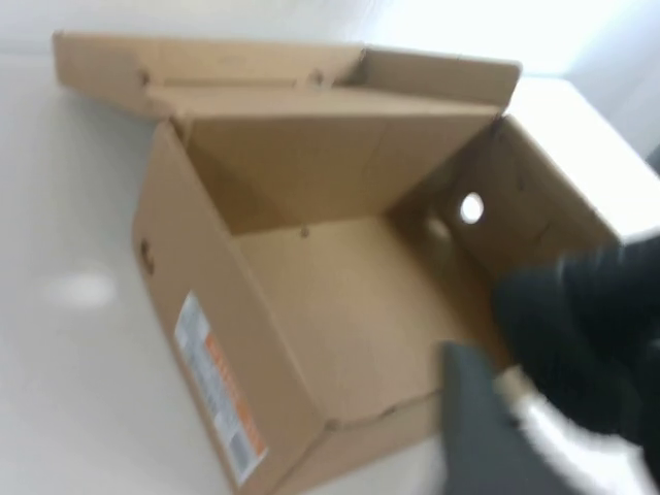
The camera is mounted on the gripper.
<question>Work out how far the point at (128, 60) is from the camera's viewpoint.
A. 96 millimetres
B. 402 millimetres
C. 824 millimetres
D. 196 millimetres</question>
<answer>B</answer>
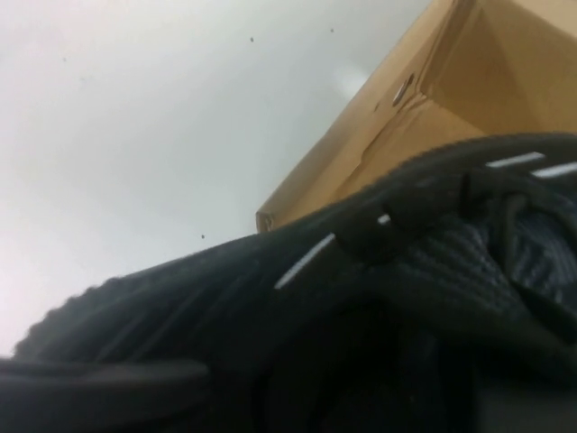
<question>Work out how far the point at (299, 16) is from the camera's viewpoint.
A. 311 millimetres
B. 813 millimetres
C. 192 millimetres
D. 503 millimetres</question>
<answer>D</answer>
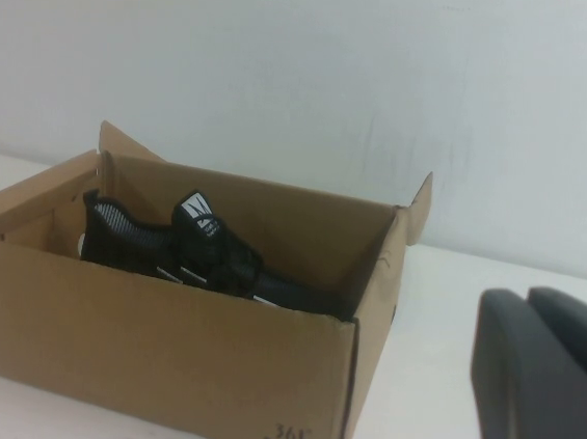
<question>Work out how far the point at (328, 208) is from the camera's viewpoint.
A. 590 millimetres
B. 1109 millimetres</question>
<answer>A</answer>
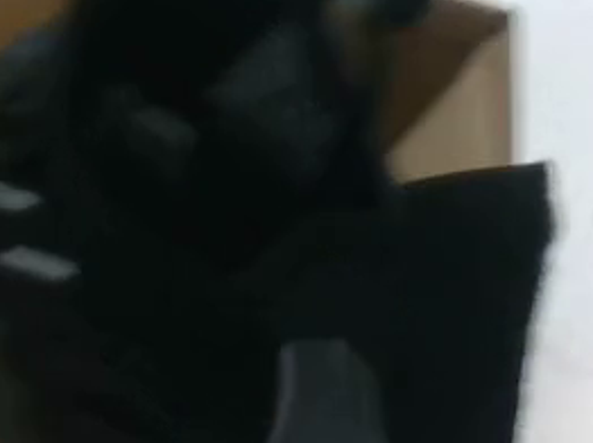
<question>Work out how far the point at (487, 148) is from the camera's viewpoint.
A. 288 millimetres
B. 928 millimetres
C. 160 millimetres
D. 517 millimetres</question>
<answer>D</answer>
